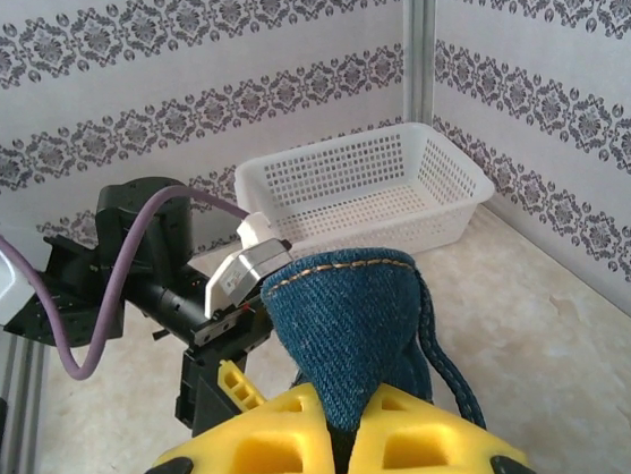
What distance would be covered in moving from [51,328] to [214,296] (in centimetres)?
12.7

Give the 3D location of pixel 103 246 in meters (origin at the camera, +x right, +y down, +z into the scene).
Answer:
(-0.161, 0.007, 0.344)

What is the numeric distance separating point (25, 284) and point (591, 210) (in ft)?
2.007

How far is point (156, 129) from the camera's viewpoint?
0.677m

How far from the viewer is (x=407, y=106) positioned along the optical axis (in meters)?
0.824

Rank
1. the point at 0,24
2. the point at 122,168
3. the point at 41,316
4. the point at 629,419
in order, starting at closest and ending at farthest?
the point at 41,316, the point at 629,419, the point at 0,24, the point at 122,168

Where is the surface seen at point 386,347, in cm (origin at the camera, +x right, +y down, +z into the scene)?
(1.3, 2.0, 8.2)

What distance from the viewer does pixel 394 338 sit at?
83 millimetres

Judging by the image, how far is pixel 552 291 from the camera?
0.587 metres

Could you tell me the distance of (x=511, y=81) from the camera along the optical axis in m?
0.613

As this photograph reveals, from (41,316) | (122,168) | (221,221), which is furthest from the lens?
(221,221)

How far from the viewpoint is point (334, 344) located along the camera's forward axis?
79mm

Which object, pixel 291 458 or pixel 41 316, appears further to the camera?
pixel 41 316

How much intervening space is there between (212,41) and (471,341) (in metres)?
0.540

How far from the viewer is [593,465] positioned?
1.362 feet

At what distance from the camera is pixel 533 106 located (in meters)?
0.591

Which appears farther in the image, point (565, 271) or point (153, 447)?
point (565, 271)

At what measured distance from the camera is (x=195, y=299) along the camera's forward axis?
35.3 centimetres

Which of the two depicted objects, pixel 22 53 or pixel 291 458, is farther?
pixel 22 53

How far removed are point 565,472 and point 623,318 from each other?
0.753 ft

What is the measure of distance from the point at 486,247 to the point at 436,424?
0.648 metres

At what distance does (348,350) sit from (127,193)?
12.11 inches

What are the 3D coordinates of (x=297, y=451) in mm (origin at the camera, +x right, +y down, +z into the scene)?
(-3, 34, 70)
